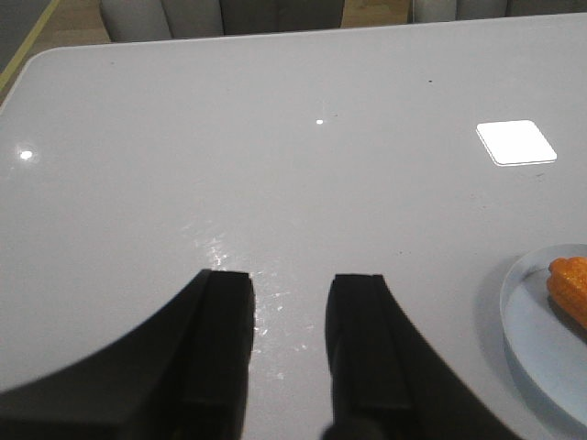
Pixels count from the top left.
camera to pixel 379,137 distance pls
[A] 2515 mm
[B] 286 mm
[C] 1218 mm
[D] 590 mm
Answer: D
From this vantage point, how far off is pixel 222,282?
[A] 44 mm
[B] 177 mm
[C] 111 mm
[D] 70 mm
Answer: C
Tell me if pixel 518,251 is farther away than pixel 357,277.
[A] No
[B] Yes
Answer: B
